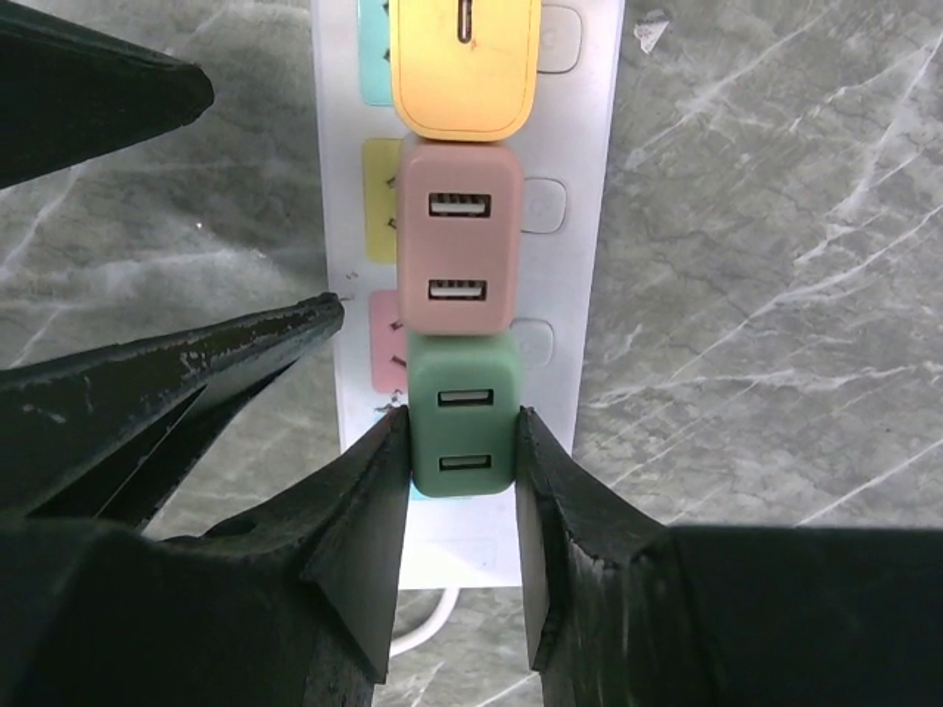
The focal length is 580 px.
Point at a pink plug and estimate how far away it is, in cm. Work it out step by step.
Position in the image: (460, 242)
Opposite edges: (459, 143), (459, 335)
Size in pixels = 335 - 143 = 192 px
Physical size: about 4.0 cm
Depth = focal length * physical size / size in pixels = 580 * 4.0 / 192 = 12.1 cm
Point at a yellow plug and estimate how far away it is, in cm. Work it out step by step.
Position in the image: (464, 59)
Opposite edges: (391, 71), (537, 71)
Size in pixels = 537 - 391 = 146 px
Physical size: about 2.7 cm
Depth = focal length * physical size / size in pixels = 580 * 2.7 / 146 = 10.7 cm
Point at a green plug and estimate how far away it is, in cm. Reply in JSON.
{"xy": [464, 410], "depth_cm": 13.2}
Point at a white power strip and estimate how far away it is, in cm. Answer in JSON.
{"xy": [582, 295], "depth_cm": 17.4}
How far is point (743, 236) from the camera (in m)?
0.201
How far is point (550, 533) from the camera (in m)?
0.072
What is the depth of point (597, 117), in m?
0.153
